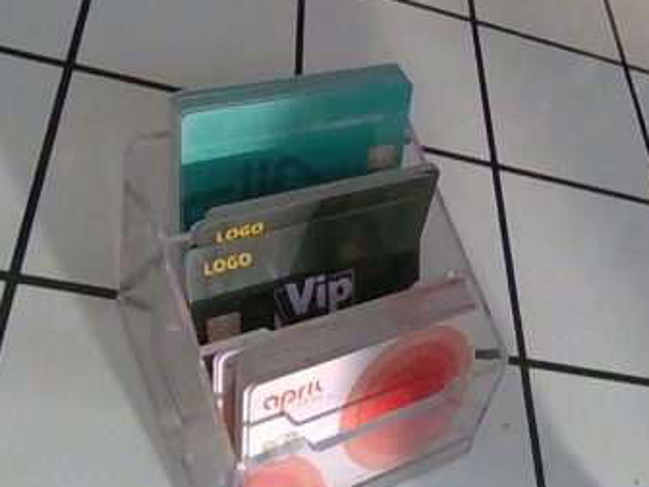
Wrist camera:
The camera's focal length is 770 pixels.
(1) Please tell me the depth of the red-and-white card at 354,391 as seen from the camera. (in m)
Solution: 0.234 m
(2) Distance of point 367,449 relative to point 68,113 (m)?
Solution: 0.173 m
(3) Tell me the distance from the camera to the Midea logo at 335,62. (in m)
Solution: no Midea logo in view
(4) Point to a teal card, then give the depth in m.
Solution: 296,140, 0.246 m
(5) what is distance of the black card at 325,256 to the camera
(in m)
Solution: 0.244 m
